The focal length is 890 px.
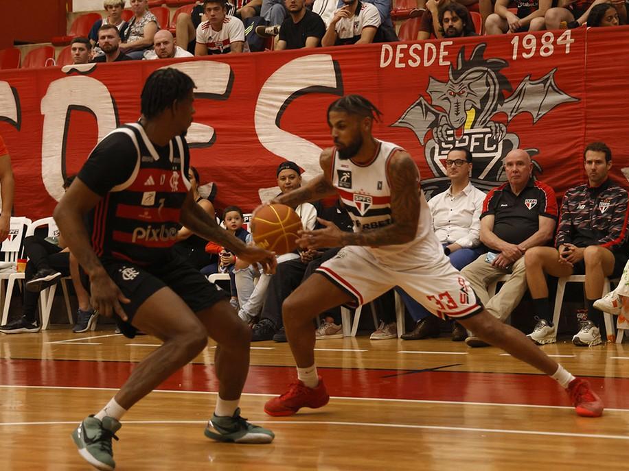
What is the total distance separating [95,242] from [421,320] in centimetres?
471

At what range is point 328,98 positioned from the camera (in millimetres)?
9383

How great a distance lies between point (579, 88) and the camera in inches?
332

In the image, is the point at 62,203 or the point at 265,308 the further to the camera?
the point at 265,308

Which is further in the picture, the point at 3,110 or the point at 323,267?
the point at 3,110

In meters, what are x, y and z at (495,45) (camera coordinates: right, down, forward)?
(1.77, -1.86, 8.68)

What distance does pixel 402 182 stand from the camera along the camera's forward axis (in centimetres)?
465

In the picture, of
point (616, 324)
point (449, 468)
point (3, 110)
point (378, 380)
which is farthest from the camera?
point (3, 110)

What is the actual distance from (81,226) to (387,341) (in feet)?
15.8

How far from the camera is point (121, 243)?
13.2 feet

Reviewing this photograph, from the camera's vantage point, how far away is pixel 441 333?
8.68m

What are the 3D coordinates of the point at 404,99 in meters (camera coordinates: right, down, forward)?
(0.91, -1.39, 9.05)

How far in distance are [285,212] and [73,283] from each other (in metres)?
5.66

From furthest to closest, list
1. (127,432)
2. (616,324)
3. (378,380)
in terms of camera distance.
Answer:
(616,324)
(378,380)
(127,432)

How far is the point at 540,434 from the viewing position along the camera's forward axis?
4283 millimetres

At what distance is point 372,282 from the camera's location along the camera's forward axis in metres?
4.93

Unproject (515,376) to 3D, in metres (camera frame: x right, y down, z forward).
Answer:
(1.36, 0.96, 6.00)

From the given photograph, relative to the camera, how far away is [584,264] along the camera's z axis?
7930 millimetres

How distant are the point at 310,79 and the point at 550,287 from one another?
10.9ft

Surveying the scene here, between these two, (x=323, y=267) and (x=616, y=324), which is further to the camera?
(x=616, y=324)

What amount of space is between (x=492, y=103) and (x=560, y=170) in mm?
929

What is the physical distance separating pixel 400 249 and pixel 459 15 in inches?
189

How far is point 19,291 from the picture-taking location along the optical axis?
10.7m
